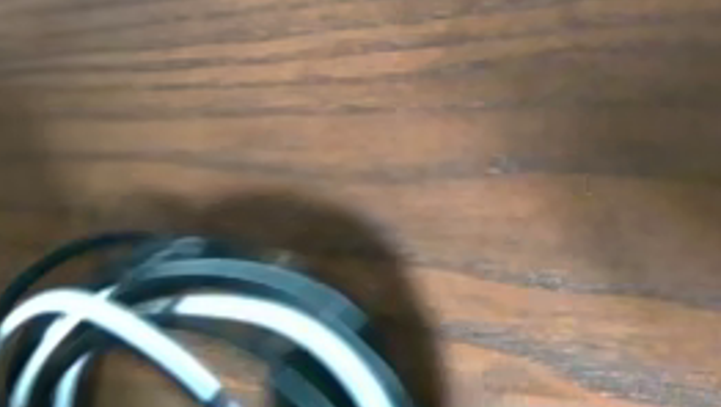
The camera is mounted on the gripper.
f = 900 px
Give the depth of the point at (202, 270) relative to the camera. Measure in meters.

In camera coordinates, the point at (202, 270) has a depth of 0.200m.

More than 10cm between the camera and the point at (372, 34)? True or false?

true

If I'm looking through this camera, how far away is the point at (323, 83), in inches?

Along the camera's viewing axis, the point at (323, 83) is 8.8in out.

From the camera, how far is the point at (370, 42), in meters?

The distance between the lens and the point at (370, 42) is 0.221m.

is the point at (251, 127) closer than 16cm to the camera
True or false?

false

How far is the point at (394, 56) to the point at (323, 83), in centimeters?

The segment joining the point at (394, 56) and the point at (323, 83) has a length of 1.9cm.

